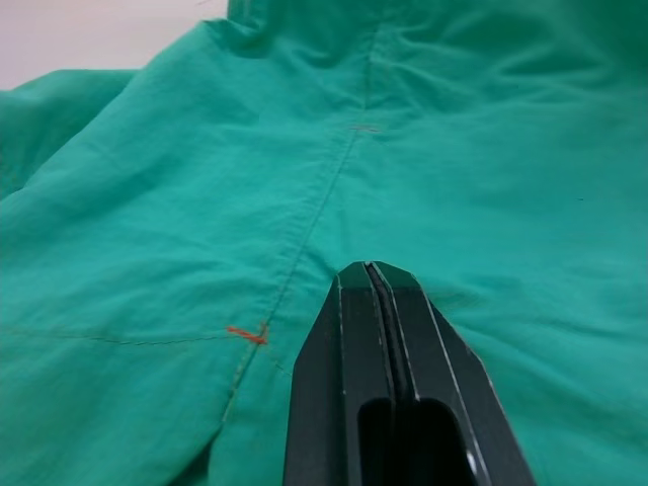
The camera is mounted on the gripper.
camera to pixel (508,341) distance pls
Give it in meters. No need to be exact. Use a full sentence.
Looking through the camera, pixel (508,341) is about 0.09 meters away.
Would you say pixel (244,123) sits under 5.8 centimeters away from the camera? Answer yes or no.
no
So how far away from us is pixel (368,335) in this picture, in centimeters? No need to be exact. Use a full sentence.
In this image, the depth of pixel (368,335) is roughly 6 centimeters.
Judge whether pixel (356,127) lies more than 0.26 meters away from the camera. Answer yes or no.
no
